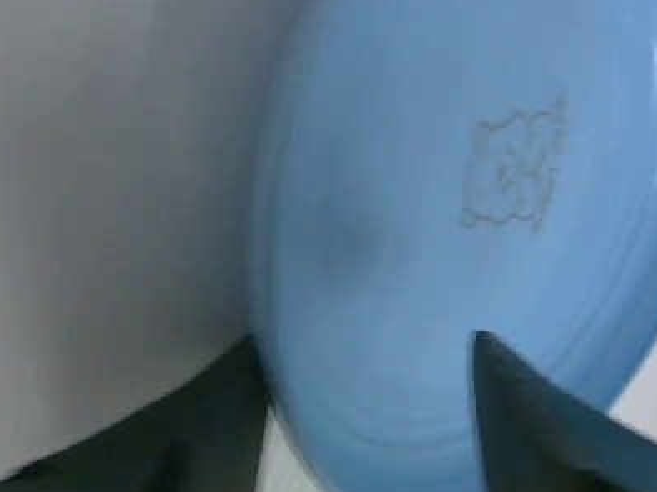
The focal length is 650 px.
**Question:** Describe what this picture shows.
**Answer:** A close, blurry view of a smooth blue dish-like object with a small cartoon outline on it, on a pale surface, with two dark gripper fingers at the bottom.

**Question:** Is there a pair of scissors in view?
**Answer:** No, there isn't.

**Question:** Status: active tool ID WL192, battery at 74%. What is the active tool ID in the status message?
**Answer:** WL192

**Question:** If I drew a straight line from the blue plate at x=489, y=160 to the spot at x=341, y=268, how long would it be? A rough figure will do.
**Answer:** Around 2 inches.

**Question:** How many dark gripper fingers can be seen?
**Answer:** Two.

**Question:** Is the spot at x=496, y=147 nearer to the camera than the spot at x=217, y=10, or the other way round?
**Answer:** The nearer one is the spot at x=217, y=10.

